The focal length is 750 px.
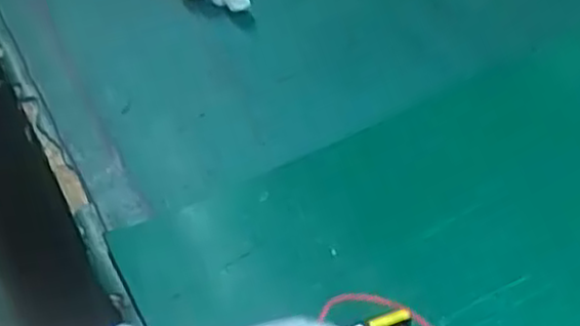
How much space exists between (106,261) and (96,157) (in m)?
0.09

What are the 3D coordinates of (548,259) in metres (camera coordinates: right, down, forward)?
(0.162, 0.061, 0.467)

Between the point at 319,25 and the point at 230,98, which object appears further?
the point at 319,25

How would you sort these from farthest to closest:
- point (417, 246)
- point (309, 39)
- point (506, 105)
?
point (309, 39) > point (506, 105) > point (417, 246)

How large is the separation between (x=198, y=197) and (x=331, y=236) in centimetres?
9.1

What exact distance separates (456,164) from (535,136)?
6.3 centimetres

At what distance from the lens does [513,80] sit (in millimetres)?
546

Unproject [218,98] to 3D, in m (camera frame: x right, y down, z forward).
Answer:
(-0.053, -0.047, 0.552)

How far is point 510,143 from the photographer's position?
51.7cm

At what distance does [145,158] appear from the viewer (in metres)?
0.51

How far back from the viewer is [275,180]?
0.50 meters

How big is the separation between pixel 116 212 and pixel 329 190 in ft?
0.46

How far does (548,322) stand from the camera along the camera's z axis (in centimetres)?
43.6

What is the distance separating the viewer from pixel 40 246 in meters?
1.87

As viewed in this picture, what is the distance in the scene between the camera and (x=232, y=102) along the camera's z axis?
0.55m

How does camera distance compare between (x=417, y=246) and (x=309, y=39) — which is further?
(x=309, y=39)

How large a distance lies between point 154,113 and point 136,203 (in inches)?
3.01

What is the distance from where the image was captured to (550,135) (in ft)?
1.71

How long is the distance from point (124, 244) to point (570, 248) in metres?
0.28

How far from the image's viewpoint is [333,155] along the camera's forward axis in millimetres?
515

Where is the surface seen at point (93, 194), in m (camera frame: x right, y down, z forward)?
(-0.132, 0.021, 0.499)

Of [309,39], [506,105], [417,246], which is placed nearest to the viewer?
[417,246]

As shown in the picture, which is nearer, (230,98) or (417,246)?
(417,246)
